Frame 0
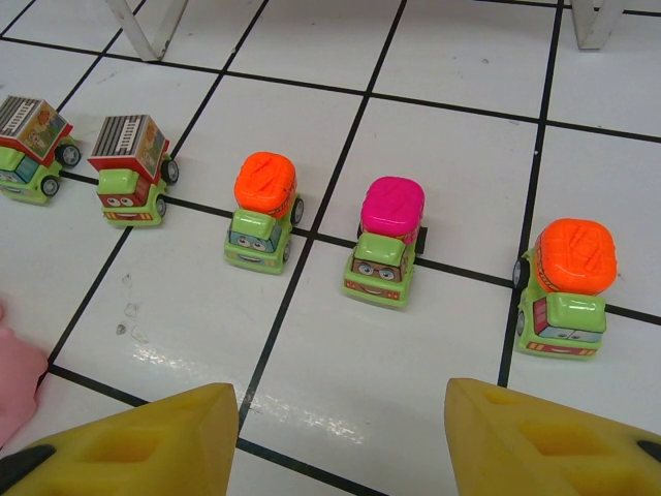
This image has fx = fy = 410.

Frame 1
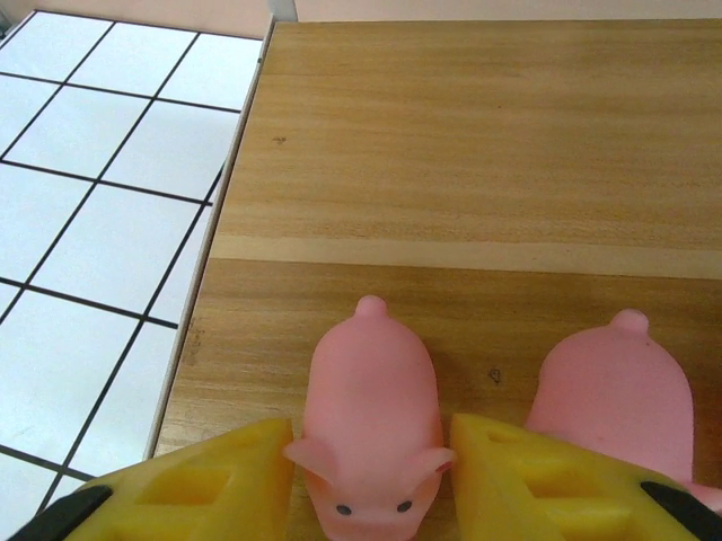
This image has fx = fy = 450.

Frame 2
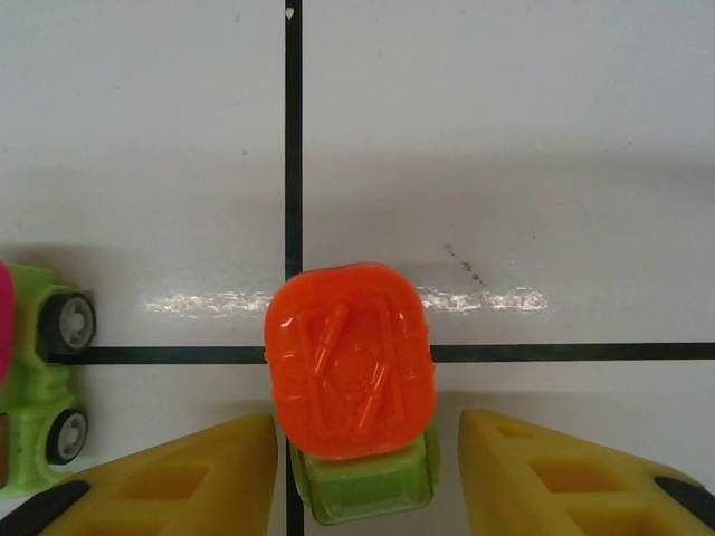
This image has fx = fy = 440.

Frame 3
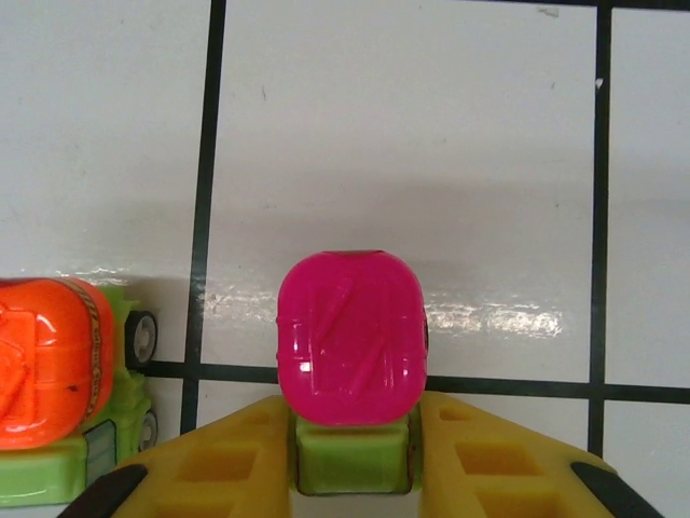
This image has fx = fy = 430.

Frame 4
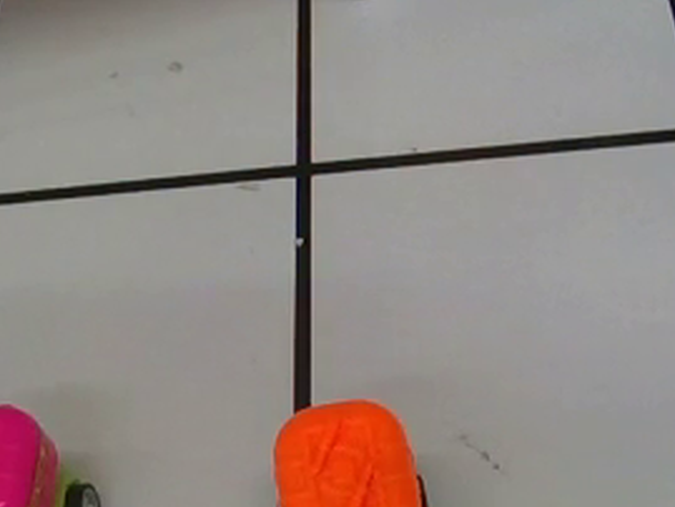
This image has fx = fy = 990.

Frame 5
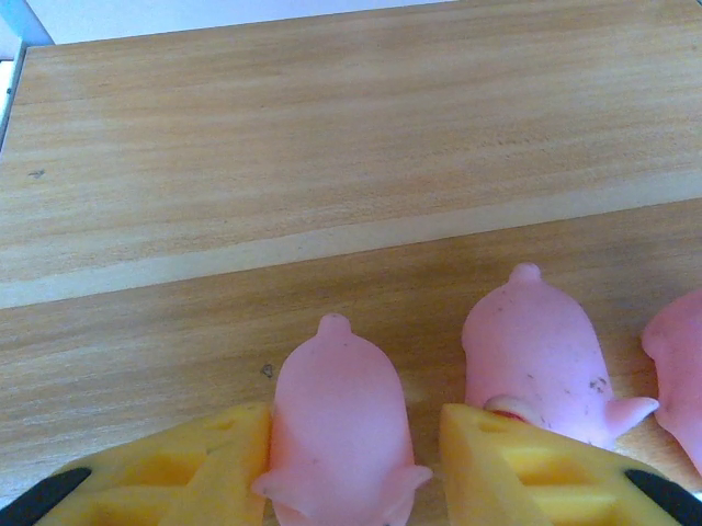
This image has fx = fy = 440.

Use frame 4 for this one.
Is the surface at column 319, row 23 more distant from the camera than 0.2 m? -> yes
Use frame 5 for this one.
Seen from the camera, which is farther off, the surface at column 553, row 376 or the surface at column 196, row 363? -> the surface at column 196, row 363
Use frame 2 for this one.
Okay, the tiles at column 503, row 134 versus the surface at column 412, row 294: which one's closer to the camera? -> the surface at column 412, row 294
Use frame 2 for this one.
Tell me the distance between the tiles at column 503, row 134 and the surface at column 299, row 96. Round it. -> 0.05 m
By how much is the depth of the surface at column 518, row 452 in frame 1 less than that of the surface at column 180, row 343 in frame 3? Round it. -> 0.03 m
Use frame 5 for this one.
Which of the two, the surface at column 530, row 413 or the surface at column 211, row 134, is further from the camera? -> the surface at column 211, row 134
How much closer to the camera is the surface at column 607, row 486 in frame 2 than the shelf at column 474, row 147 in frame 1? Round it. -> 0.09 m
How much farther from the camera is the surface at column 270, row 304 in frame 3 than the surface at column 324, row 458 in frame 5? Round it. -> 0.03 m
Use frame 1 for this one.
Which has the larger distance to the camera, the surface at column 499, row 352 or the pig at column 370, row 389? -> the surface at column 499, row 352
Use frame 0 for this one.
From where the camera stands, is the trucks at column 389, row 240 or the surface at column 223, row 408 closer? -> the surface at column 223, row 408
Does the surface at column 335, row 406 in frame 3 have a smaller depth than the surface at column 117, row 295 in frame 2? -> yes
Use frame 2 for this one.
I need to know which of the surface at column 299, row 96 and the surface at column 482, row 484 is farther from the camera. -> the surface at column 299, row 96
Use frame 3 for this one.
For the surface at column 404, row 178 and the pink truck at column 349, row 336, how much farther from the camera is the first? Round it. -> 0.04 m
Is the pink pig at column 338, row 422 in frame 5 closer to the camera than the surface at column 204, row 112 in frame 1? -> yes
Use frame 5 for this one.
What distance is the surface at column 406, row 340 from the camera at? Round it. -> 0.12 m
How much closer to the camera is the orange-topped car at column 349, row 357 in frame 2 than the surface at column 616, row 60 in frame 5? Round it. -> 0.11 m
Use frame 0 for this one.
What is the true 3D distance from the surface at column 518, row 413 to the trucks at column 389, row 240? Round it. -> 0.10 m
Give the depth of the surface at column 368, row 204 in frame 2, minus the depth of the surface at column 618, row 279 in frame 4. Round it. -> -0.13 m
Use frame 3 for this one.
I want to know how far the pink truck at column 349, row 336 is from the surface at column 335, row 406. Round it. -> 0.01 m
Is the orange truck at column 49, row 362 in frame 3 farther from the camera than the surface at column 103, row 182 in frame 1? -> no
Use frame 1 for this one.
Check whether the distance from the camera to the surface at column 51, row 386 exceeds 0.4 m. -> no
